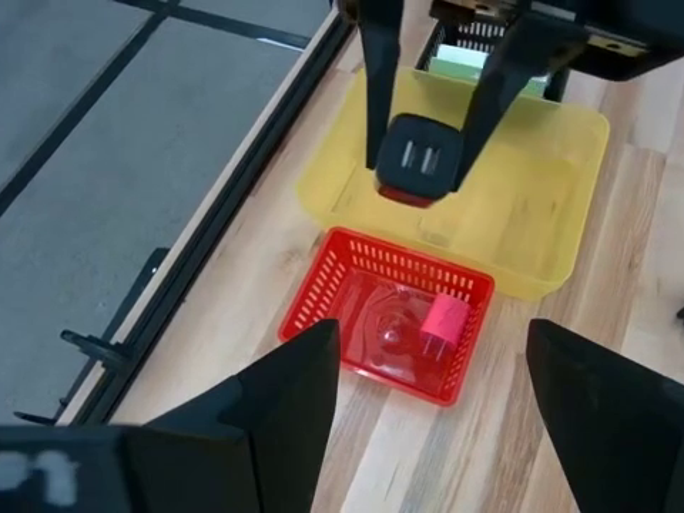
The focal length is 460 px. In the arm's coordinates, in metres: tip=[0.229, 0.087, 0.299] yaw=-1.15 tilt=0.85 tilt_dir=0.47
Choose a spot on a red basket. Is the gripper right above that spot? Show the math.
Red basket: pixel (371, 287)
Where the gripper would land: (432, 462)
Error right in the picture ≈ -0.053 m
Error up in the picture ≈ 0.155 m
Picture right, in the arm's axes = (cos(yaw), sin(yaw)) = (cos(-1.15), sin(-1.15)) = (0.408, -0.913)
Picture up, in the arm's axes = (-sin(yaw), cos(yaw)) = (0.913, 0.408)
Move = error right · picture right + error up · picture up = -0.053 · (0.408, -0.913) + 0.155 · (0.913, 0.408) = (0.120, 0.112) m
Goal = tip + move = (0.229, 0.087) + (0.120, 0.112) = (0.349, 0.199) m
Distance to move = √(0.120² + 0.112²) = 0.164 m
Lined up (within 0.02 m)? 0.164 ≥ 0.02, so no
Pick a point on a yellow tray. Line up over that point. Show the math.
Yellow tray: pixel (503, 227)
Where the gripper would land: (432, 462)
Error right in the picture ≈ 0.080 m
Error up in the picture ≈ 0.218 m
Picture right, in the arm's axes = (cos(yaw), sin(yaw)) = (cos(-1.15), sin(-1.15)) = (0.408, -0.913)
Picture up, in the arm's axes = (-sin(yaw), cos(yaw)) = (0.913, 0.408)
Move = error right · picture right + error up · picture up = 0.080 · (0.408, -0.913) + 0.218 · (0.913, 0.408) = (0.232, 0.016) m
Goal = tip + move = (0.229, 0.087) + (0.232, 0.016) = (0.461, 0.103) m
Distance to move = √(0.232² + 0.016²) = 0.233 m
Already lined up (within 0.02 m)? 0.233 ≥ 0.02, so no
